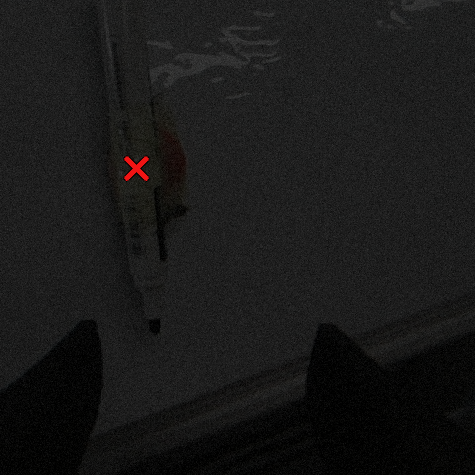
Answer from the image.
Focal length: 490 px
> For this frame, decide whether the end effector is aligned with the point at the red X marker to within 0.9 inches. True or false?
False.
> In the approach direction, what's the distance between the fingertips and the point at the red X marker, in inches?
3.2 inches.
